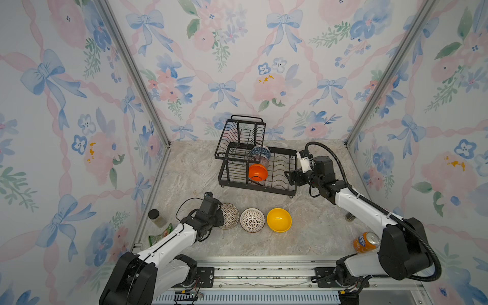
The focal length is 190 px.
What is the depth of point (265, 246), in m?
0.83
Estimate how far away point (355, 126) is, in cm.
115.7
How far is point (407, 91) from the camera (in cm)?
81.0
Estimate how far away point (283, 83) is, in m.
0.97
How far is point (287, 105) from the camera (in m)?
1.07
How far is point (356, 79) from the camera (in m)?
0.95
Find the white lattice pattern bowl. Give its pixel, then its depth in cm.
(252, 219), 89.4 cm
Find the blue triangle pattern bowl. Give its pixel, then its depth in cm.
(261, 150), 112.5 cm
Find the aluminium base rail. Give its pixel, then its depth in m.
(240, 280), 0.745 m
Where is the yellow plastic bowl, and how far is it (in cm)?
(279, 220), 86.9 cm
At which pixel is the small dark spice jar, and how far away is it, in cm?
(154, 214), 81.8 cm
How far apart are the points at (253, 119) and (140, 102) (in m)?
0.59
